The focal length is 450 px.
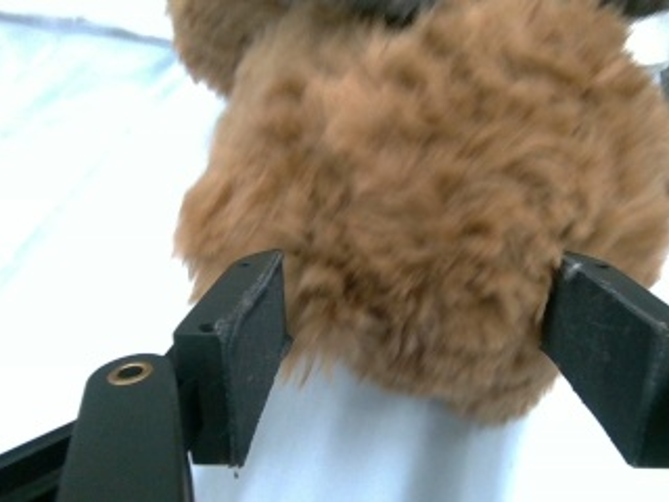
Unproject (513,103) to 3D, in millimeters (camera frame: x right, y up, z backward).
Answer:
(38, 31, -92)

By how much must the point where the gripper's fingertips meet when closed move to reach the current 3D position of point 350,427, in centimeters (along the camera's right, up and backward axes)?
(-1.5, -5.7, -5.2)

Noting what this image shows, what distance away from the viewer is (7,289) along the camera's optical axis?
8.40 inches

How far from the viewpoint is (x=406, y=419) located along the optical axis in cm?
16.2

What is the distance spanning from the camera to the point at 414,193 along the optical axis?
0.105 m

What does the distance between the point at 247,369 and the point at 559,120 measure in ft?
0.263

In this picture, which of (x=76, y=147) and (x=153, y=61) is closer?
(x=76, y=147)

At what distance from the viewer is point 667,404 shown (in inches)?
2.45

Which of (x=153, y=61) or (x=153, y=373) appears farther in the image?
(x=153, y=61)

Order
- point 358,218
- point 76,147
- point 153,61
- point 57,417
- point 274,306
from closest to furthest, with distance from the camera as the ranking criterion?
point 274,306 < point 358,218 < point 57,417 < point 76,147 < point 153,61

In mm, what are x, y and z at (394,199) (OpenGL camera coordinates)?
(15, 12, -109)

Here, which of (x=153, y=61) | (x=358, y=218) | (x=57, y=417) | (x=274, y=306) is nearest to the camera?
(x=274, y=306)

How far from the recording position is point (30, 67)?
30.7 cm

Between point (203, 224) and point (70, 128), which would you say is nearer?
point (203, 224)

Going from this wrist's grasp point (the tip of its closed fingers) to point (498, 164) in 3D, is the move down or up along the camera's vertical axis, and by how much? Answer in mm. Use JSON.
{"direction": "up", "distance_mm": 25}

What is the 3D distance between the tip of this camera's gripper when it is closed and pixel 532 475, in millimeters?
91

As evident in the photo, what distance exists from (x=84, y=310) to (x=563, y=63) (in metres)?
0.202

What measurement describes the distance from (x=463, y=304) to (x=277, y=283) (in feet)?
0.124

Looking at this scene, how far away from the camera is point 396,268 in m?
0.092

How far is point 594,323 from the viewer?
0.076m

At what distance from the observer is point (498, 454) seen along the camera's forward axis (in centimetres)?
15.2

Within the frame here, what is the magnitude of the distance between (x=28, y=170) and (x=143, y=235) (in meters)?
0.086

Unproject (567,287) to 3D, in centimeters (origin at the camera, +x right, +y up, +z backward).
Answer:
(4.6, -0.7, -8.5)

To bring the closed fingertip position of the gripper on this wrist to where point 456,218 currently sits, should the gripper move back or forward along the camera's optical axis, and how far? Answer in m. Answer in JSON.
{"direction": "back", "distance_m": 0.020}

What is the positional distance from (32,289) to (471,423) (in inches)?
7.71

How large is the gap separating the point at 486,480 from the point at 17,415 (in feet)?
0.572

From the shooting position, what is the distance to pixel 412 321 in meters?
0.094
